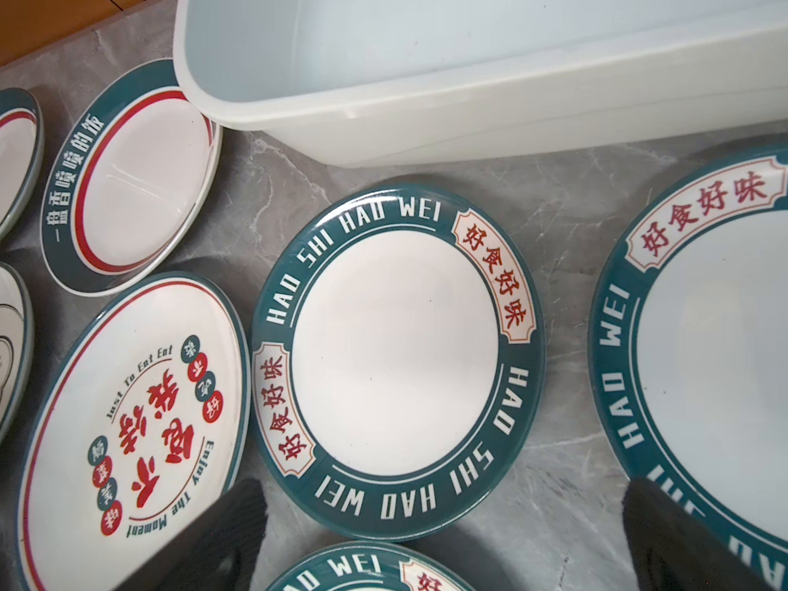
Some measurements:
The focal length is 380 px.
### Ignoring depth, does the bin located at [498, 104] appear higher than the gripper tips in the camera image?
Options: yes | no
yes

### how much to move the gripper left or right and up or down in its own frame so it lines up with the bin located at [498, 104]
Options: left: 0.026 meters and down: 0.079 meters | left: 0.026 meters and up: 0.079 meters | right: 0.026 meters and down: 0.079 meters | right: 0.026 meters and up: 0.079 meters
right: 0.026 meters and up: 0.079 meters

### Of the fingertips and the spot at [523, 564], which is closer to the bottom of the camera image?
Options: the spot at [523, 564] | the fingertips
the spot at [523, 564]

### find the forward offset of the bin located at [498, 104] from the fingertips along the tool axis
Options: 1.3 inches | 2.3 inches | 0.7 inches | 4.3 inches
4.3 inches

